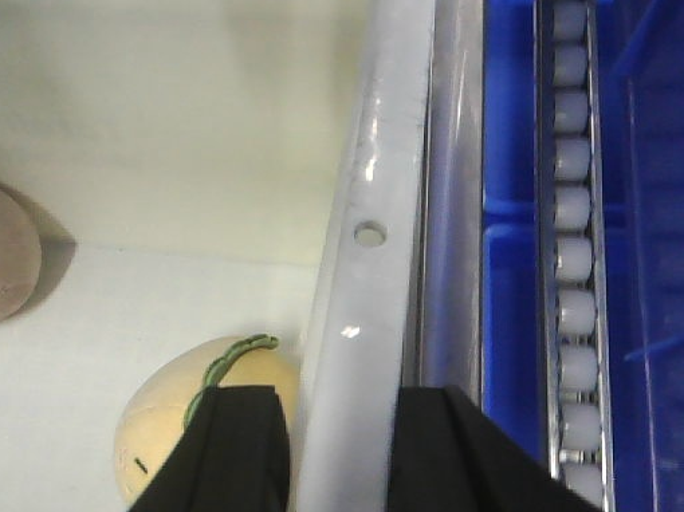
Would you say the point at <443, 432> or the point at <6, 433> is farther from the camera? The point at <6, 433>
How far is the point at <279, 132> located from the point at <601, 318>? About 22.9cm
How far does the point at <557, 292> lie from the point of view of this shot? About 40.6cm
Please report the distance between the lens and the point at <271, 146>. About 29.7cm
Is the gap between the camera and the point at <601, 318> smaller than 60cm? Yes
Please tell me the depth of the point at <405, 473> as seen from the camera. About 8.7cm
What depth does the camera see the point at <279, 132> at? About 28.7cm
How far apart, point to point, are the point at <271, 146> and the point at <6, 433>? About 20.7cm
